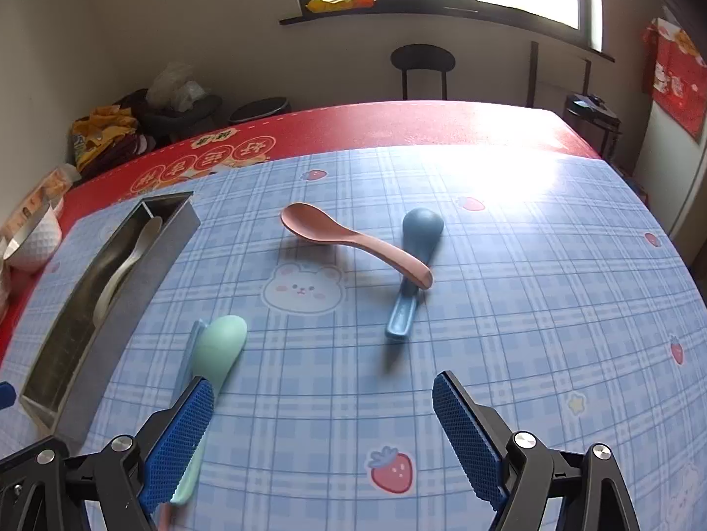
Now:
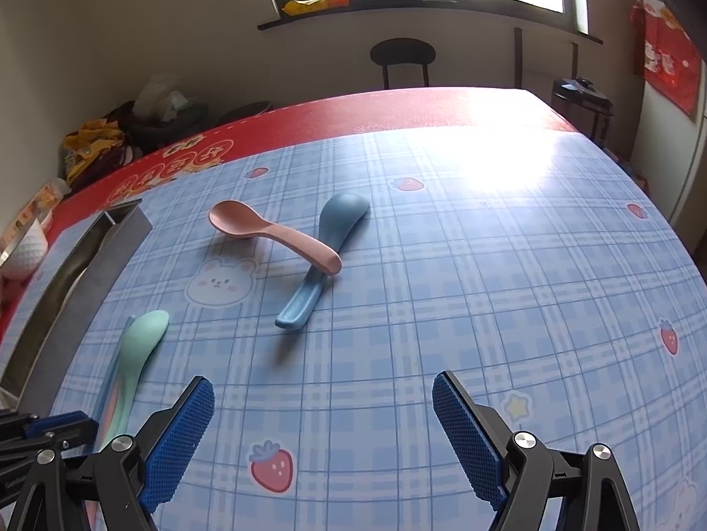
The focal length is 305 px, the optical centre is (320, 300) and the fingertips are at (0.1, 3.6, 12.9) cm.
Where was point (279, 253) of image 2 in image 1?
[364, 262]
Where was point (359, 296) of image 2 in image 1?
[449, 309]
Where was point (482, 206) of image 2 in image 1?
[535, 230]
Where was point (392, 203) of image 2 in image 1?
[461, 221]
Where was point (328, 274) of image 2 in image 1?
[421, 288]
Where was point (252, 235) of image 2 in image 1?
[335, 243]
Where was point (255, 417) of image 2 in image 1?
[370, 425]
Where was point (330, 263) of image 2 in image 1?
[425, 277]
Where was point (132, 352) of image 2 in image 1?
[212, 361]
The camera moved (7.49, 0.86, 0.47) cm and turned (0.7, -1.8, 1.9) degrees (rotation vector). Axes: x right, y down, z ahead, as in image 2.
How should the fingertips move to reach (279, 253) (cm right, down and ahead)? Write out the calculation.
In image 1: (364, 262)
Lens distortion: small
With the camera's turn undone = (364, 262) rotated by (-0.7, 1.8, -1.9) degrees = (373, 264)
Shift in x = 373 - 279 = 94 px
Pixels from centre = 373 - 320 = 53 px
Depth = (focal length * move right - pixels from centre * move ahead) / shift = (305 * 7.49 - 53 * 0.47) / 94 = (2284.45 - 24.91) / 94 = 2259.54 / 94 = 24.0 cm
Right of the camera = (x - centre x) * depth / focal length = (279 - 320) * 24.0 / 305 = -3.2 cm
Down from the camera = (y - centre y) * depth / focal length = (253 - 300) * 24.0 / 305 = -3.7 cm
Offset = (right, down, depth) - fingertips = (-3.2, -3.7, 24.0) - (0.1, 3.6, 12.9) = (-3.3, -7.3, 11.1) cm
Between the fingers? no
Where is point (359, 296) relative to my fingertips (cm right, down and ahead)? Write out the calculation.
In image 1: (449, 309)
Lens distortion: too large to triangulate
Depth by eye ~ 19.8 cm
Right of the camera = (x - centre x) * depth / focal length = (359 - 320) * 19.8 / 305 = 2.5 cm
Down from the camera = (y - centre y) * depth / focal length = (296 - 300) * 19.8 / 305 = -0.3 cm
Offset = (right, down, depth) - fingertips = (2.5, -0.3, 19.8) - (0.1, 3.6, 12.9) = (2.4, -3.9, 6.9) cm
Between the fingers? no
